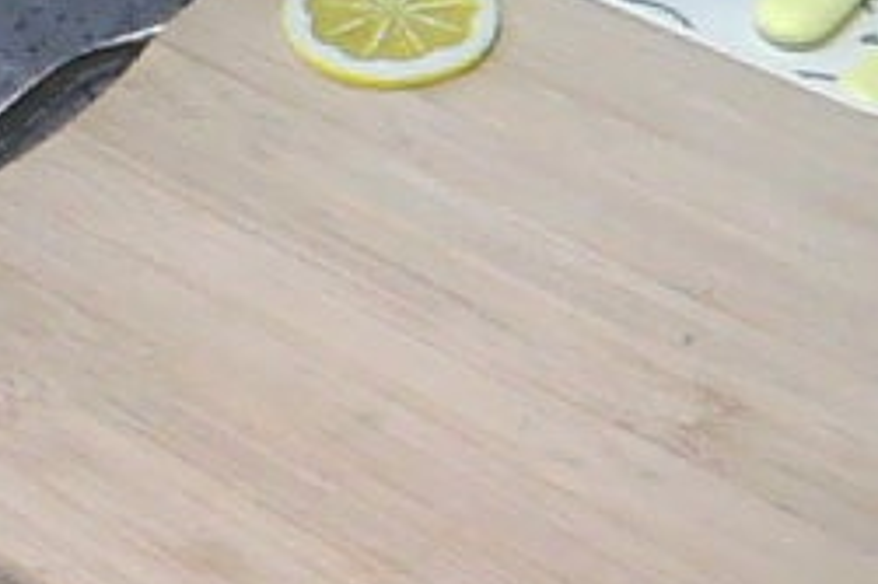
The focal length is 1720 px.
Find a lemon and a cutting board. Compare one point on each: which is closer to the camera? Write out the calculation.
Lemon: pixel (379, 15), depth ≈ 46.3 cm
Cutting board: pixel (480, 424), depth ≈ 38.0 cm
Compare the depths: 38.0 < 46.3
Closer to the camera: cutting board
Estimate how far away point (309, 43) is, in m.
0.456
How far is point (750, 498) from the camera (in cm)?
36.7
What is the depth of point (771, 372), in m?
0.389
